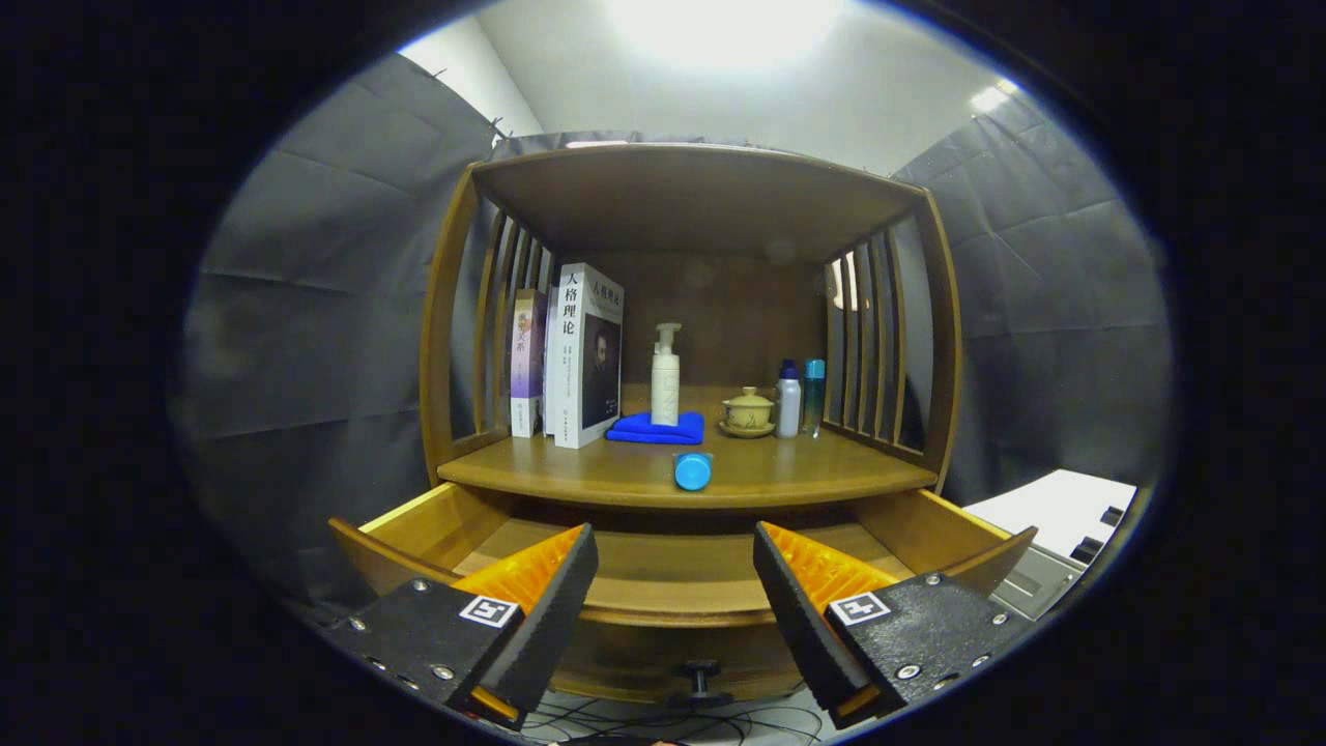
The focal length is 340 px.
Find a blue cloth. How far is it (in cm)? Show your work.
Position in the image: (633, 428)
Edge pixels: (612, 427), (703, 427)
Apparent span = 703 - 612 = 91 px
Actual span ≈ 13.4 cm
Distance from the camera = focal length · actual span / apparent span = 340 · 13.4 / 91 = 50.1 cm
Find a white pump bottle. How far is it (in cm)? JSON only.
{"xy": [665, 374], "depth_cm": 52.6}
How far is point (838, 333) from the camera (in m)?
0.581
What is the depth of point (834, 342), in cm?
59.0
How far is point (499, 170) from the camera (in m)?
0.279
